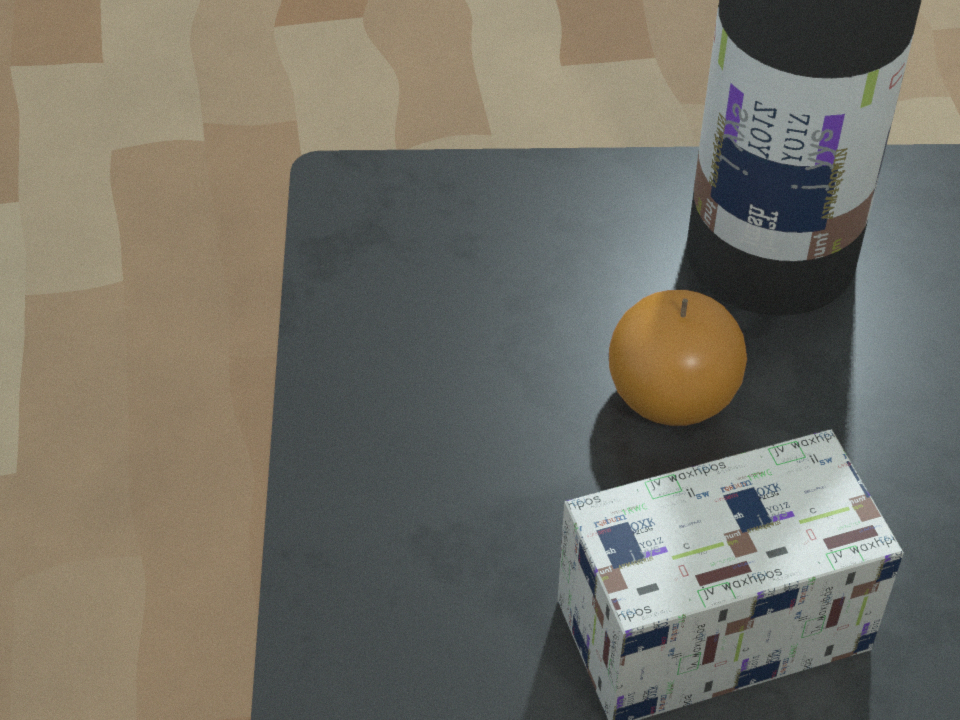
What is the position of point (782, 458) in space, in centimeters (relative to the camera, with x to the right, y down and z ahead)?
(12.6, 4.1, 73.1)

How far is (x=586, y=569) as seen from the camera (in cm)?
70.9

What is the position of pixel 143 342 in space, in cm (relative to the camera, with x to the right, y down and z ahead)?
(-16.7, -0.9, 87.1)

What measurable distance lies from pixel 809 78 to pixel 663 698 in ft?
0.90

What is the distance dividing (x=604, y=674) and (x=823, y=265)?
25.2 cm

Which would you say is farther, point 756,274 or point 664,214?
point 664,214

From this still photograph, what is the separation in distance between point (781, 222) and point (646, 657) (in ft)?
0.79

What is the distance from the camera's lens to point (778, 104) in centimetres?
78.3

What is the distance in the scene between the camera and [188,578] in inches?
30.79

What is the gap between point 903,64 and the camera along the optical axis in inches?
31.01

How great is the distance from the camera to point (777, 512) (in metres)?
0.71

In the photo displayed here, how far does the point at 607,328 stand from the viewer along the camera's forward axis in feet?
2.88

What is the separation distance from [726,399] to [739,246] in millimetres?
87

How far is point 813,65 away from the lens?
76.1 cm

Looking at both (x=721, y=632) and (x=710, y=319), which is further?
(x=710, y=319)

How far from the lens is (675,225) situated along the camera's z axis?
925 mm

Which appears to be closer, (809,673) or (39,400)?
(809,673)
